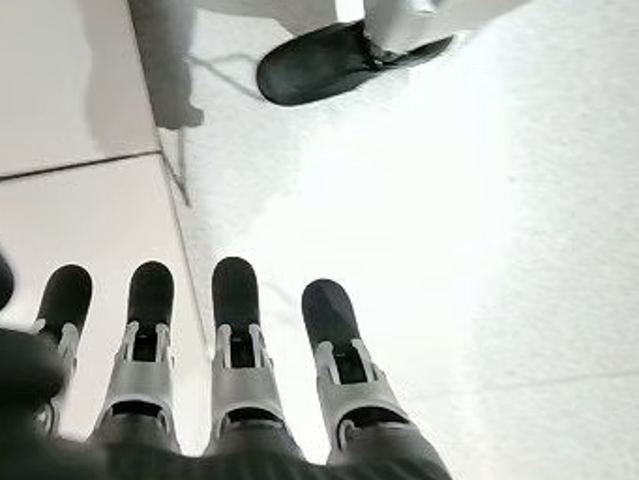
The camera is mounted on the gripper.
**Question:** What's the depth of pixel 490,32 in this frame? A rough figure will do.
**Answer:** Approximately 587 millimeters.

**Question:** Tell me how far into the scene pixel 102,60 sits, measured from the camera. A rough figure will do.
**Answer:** Approximately 404 millimeters.

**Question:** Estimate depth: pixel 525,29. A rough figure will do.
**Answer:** Approximately 591 millimeters.

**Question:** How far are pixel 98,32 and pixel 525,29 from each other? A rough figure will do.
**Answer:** Approximately 392 millimeters.

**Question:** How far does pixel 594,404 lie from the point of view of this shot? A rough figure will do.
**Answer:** Approximately 616 millimeters.

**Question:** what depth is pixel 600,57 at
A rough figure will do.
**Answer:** Approximately 605 millimeters.

